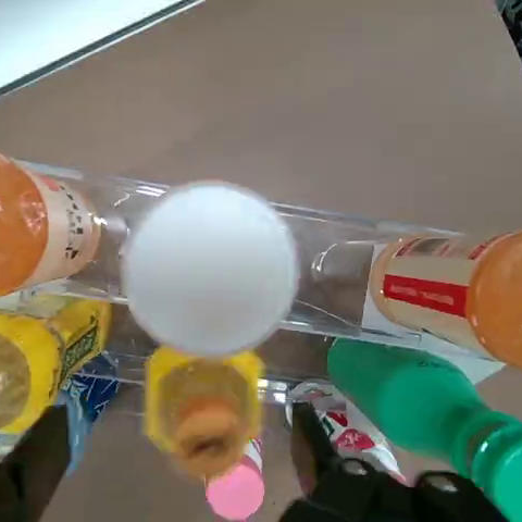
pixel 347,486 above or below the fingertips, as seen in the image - Below.
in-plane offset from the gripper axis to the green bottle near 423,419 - Right 135 millimetres / down 47 millimetres.
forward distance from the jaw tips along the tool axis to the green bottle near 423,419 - 85 millimetres.
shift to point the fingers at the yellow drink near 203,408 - Right 8 millimetres / up 10 millimetres.
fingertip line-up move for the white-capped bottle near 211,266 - Right 10 millimetres / up 61 millimetres.
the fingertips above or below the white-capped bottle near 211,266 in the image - Below.
